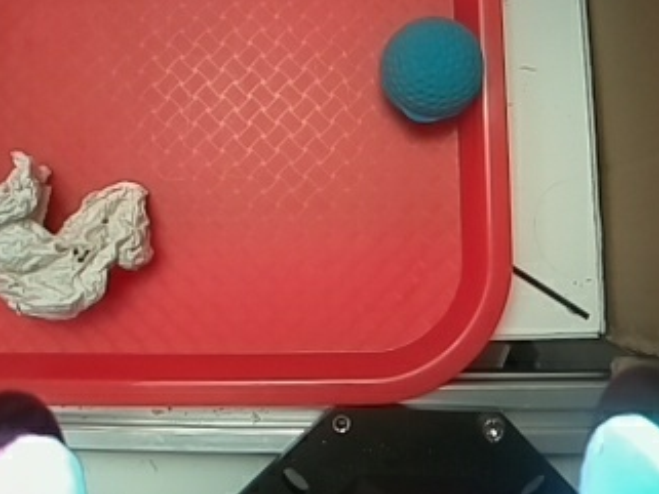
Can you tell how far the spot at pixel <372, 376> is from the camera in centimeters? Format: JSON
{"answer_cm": 27.7}

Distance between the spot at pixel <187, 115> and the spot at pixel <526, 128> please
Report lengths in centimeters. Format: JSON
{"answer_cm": 15.0}

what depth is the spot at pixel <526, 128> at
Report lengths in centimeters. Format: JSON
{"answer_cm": 30.0}

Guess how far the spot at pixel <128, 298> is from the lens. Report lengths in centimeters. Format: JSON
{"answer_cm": 28.8}

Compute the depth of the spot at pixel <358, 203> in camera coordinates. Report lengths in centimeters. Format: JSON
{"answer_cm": 29.2}

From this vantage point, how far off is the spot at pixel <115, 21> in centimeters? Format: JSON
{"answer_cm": 29.1}

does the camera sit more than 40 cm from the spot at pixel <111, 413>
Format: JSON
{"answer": false}

